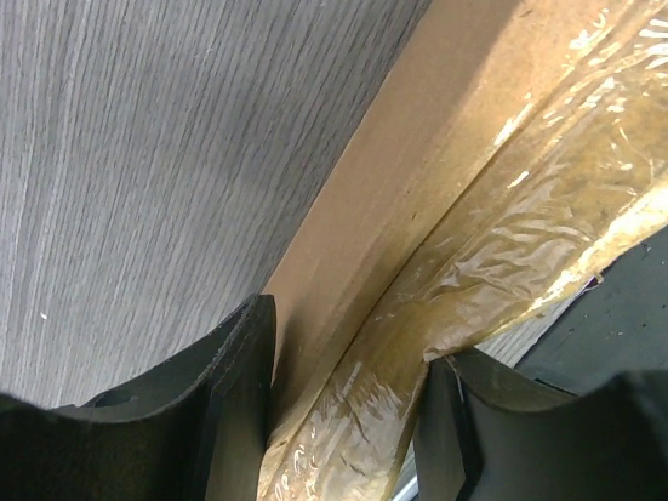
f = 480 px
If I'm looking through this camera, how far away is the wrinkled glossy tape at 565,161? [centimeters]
Looks like 8.6 cm.

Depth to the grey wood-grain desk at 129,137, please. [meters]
Roughly 0.177 m from the viewpoint.

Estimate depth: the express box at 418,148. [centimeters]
Close to 9.2 cm.

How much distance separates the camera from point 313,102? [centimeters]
16.9 cm or so.

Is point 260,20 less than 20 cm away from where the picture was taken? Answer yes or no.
Yes

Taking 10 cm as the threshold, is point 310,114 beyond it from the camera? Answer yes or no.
Yes

